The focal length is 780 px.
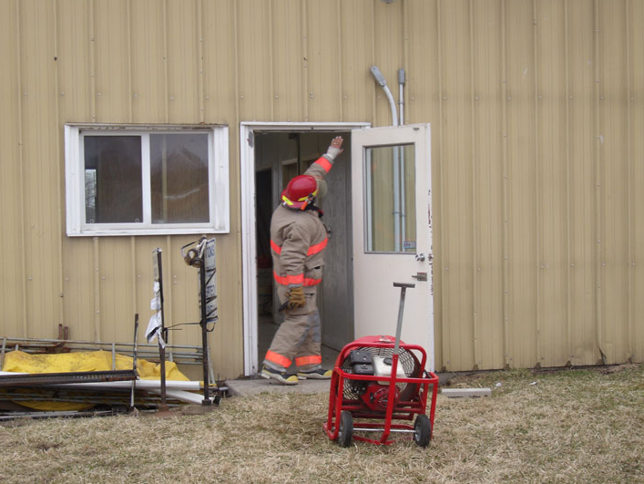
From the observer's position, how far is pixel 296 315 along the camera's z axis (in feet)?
23.9

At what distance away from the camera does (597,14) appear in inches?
323

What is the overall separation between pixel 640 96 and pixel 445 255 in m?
2.73

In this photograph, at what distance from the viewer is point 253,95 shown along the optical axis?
7.68 metres

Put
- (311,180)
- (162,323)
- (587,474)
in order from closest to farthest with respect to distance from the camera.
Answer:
(587,474) < (162,323) < (311,180)

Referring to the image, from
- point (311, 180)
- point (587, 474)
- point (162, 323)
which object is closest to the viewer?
point (587, 474)

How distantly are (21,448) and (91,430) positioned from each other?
1.80 ft

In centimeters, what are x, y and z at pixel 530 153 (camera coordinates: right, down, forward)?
(217, -92, 814)

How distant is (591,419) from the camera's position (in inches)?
236

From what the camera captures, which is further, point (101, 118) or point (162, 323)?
point (101, 118)

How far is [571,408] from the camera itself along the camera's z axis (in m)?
6.37

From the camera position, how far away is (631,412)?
20.2 ft

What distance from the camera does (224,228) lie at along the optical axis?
765 cm

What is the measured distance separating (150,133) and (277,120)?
1.24 metres

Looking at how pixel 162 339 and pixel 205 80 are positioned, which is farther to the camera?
pixel 205 80

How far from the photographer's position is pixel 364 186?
25.4 ft

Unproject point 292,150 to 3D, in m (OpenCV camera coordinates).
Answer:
(-0.40, -1.26, 10.80)

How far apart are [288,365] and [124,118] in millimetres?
2817

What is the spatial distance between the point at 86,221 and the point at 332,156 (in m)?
2.47

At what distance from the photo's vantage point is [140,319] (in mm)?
7509

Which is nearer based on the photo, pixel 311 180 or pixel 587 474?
pixel 587 474

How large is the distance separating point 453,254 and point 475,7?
2.55 metres

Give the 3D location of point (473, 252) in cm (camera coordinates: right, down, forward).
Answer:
(155, 11, 803)
